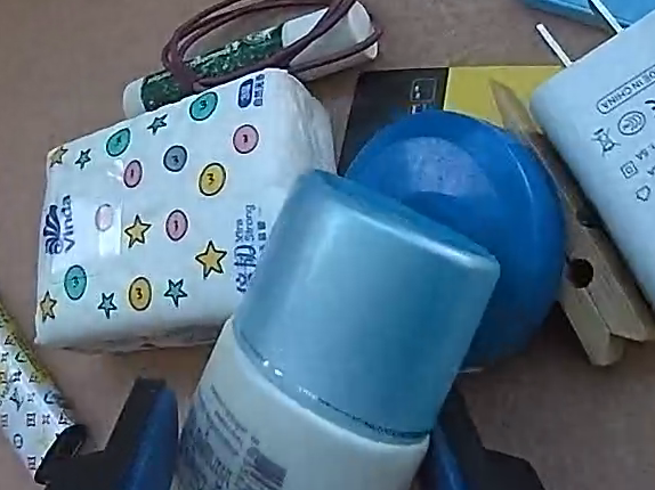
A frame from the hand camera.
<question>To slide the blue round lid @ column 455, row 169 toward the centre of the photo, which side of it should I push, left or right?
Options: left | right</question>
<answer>right</answer>
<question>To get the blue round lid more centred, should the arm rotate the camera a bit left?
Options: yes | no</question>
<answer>no</answer>
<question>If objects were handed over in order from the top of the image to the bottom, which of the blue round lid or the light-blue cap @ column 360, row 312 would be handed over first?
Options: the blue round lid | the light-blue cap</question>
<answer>the blue round lid</answer>
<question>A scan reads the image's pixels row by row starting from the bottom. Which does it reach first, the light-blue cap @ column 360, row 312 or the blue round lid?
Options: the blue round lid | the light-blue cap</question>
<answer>the light-blue cap</answer>
